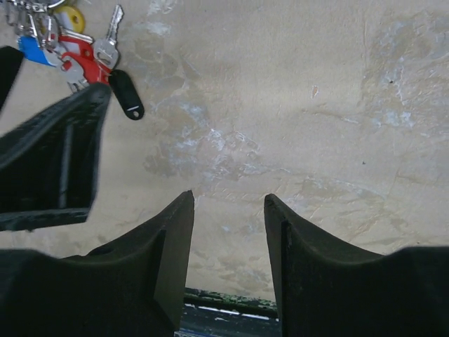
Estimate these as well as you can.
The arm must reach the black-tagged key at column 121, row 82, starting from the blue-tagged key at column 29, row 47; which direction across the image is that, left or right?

right

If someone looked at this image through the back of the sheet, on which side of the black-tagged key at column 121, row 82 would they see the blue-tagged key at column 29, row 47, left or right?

right

